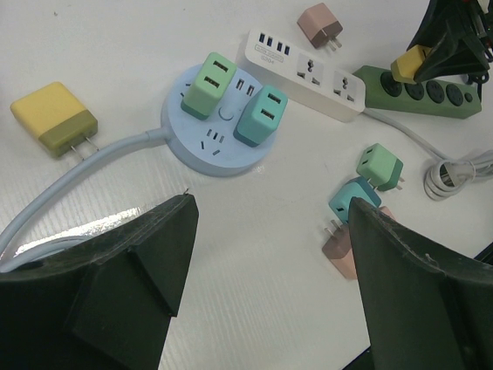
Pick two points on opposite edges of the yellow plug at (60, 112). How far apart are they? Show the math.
True span ≈ 4.2 cm
Edge pixels: (33, 137), (76, 98)
Span in the image = √((76 − 33)² + (137 − 98)²) = 58 px
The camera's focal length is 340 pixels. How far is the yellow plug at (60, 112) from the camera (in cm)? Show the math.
Distance = focal length × true span ÷ span in the image = 340 × 4.2 ÷ 58 = 24.6 cm
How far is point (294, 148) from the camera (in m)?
0.380
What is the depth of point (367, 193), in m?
0.376
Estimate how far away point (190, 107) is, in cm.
29.0
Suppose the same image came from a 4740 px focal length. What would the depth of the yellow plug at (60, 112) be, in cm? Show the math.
Distance = focal length × true span ÷ span in the image = 4740 × 4.2 ÷ 58 = 343.2 cm
